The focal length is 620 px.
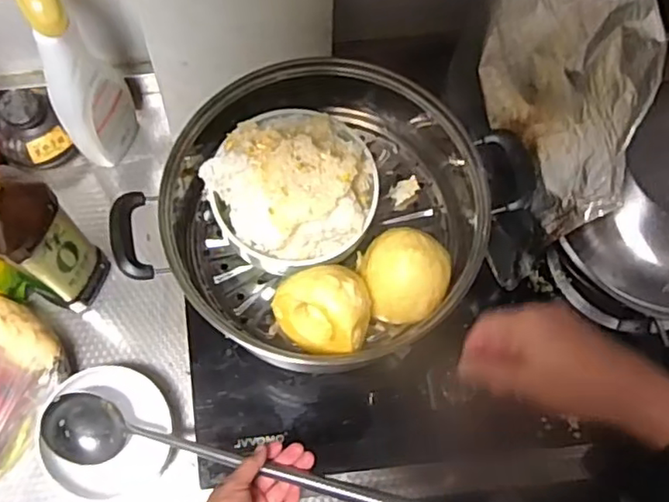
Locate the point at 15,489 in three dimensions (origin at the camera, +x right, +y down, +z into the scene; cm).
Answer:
(-38.1, 28.3, 68.0)

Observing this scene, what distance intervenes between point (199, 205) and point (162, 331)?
0.676 feet

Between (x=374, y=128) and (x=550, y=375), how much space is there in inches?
14.32

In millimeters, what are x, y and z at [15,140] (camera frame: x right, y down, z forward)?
(-399, -135, 776)

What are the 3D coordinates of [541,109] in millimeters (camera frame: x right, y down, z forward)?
(188, -126, 606)

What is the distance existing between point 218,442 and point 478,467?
12.15 inches

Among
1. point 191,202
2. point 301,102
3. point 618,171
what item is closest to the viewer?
point 618,171

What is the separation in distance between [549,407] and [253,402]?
402 mm

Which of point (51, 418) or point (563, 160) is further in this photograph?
point (51, 418)

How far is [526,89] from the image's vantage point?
2.031 feet

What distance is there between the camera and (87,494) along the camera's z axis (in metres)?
0.652

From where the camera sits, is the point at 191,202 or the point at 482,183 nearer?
the point at 482,183

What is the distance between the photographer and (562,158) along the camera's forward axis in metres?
0.581

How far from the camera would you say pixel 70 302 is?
721 mm

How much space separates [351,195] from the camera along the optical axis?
1.871ft

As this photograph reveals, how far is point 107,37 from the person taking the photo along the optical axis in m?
0.810

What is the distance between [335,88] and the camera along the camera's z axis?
28.76 inches

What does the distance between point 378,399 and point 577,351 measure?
1.199ft

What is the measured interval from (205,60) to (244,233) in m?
0.269

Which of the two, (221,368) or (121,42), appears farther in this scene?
(121,42)

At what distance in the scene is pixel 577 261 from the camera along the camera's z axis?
25.44 inches

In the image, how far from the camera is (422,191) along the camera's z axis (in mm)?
666

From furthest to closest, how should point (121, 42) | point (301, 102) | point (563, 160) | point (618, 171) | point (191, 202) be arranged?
point (121, 42) > point (301, 102) > point (191, 202) > point (563, 160) > point (618, 171)
